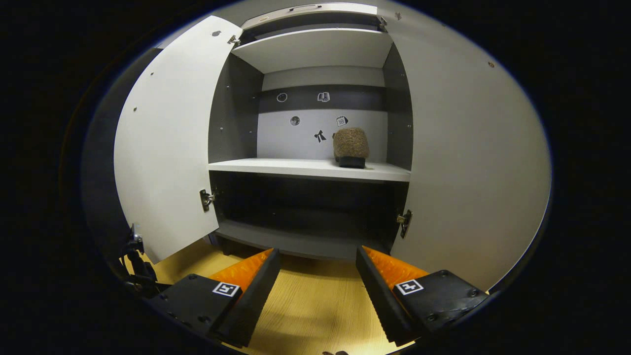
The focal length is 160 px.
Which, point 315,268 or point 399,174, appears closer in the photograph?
point 399,174

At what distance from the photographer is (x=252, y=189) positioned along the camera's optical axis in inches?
22.49

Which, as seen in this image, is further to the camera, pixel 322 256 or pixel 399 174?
pixel 322 256

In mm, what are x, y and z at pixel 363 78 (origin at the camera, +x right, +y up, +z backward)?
(177, 451, -458)

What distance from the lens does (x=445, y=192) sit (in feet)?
0.467

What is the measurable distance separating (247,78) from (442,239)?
0.737 meters

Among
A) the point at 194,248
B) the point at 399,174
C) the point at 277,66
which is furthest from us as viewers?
the point at 277,66

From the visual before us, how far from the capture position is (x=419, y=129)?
8.15 inches

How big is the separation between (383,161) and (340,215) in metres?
0.259

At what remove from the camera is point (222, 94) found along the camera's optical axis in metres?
0.339

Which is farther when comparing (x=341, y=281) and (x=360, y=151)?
(x=341, y=281)

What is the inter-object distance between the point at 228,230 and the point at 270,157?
352 mm

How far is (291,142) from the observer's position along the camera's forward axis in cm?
56.6

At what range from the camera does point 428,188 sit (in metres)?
0.188

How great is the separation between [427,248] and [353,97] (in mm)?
559

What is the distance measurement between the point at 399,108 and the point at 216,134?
52.2 cm

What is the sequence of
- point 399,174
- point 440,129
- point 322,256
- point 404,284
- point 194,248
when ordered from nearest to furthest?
point 404,284, point 440,129, point 399,174, point 322,256, point 194,248

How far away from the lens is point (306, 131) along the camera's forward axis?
0.545 metres

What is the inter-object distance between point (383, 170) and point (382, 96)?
38.2cm

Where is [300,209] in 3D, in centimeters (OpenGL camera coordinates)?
(-5.7, -11.3, -55.4)

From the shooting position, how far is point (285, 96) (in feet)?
1.731

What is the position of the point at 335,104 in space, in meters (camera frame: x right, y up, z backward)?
(0.067, 0.318, -0.503)

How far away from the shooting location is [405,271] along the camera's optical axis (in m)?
0.082
